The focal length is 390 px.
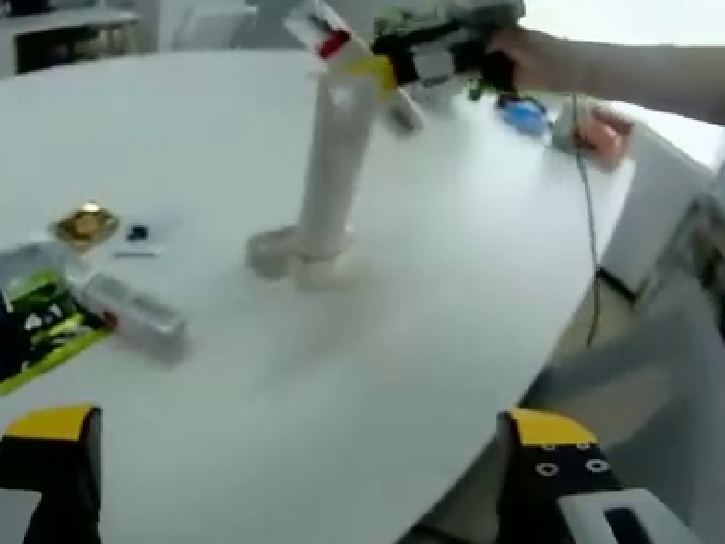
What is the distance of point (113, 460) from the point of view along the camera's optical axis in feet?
0.610

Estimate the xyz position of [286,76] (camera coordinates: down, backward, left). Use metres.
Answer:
(-0.498, -0.900, 0.181)

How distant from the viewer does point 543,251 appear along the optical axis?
520 millimetres

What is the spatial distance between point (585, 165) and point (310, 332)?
1.091 metres

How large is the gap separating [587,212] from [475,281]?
461 mm

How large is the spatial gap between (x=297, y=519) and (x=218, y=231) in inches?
11.18

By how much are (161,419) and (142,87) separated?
0.728 metres

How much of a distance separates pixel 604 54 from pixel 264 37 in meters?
3.699

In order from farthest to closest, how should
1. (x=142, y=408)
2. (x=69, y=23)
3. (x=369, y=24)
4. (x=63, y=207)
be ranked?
(x=369, y=24), (x=69, y=23), (x=63, y=207), (x=142, y=408)

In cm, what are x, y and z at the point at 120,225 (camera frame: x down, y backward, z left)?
(-4.4, -34.1, 24.2)

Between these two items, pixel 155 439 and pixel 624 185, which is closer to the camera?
pixel 155 439

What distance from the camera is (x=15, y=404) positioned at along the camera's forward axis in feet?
0.584

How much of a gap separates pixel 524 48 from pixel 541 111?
40.15 inches

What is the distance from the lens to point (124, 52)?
2.362 meters

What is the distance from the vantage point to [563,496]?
0.244ft

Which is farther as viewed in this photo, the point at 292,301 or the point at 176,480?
the point at 292,301

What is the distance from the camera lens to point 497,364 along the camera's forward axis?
33.8cm

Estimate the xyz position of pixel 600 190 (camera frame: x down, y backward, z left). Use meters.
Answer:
(-0.190, -0.867, -0.625)

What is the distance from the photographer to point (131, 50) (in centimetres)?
234.3

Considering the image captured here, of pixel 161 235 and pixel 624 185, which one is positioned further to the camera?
pixel 624 185

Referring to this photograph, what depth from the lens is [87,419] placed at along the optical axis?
0.272 feet

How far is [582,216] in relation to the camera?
0.680 metres

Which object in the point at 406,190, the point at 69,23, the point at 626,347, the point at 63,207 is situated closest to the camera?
the point at 626,347
